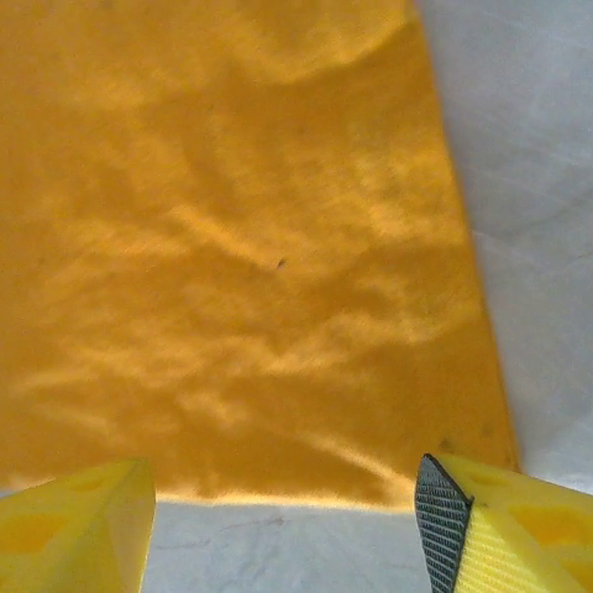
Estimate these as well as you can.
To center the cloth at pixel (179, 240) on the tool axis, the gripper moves 3 centimeters left and 2 centimeters up.
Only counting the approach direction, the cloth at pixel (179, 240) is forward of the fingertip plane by 8 centimeters.
